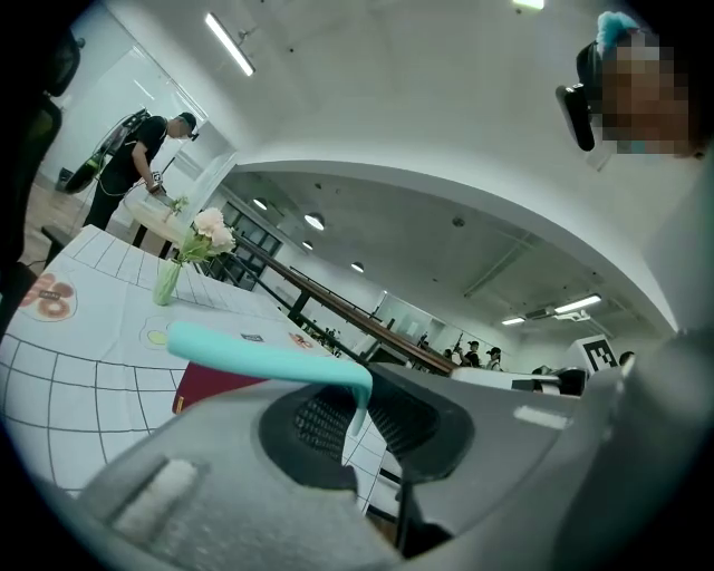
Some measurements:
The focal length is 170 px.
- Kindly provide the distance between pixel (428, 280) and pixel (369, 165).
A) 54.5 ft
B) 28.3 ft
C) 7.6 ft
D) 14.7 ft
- D) 14.7 ft
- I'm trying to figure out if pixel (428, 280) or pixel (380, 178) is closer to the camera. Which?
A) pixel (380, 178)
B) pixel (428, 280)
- A) pixel (380, 178)
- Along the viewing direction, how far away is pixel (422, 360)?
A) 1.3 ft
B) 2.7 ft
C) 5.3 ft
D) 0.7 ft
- B) 2.7 ft
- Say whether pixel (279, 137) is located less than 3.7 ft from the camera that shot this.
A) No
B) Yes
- A) No
